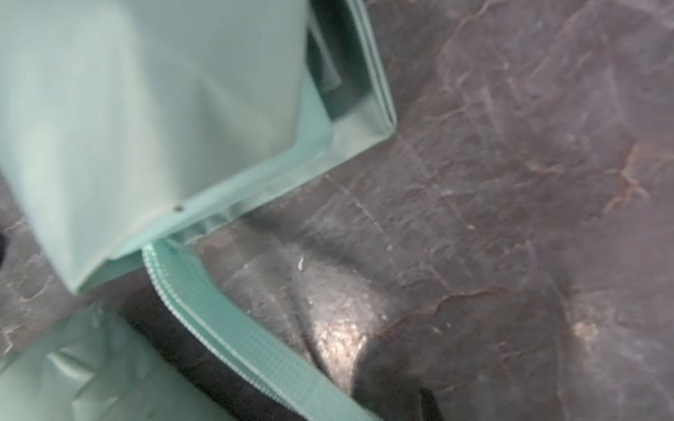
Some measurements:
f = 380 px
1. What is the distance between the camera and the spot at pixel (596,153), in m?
It's 0.071 m away.
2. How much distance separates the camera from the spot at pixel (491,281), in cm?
The depth is 8.3 cm.
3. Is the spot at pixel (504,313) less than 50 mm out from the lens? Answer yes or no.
No.
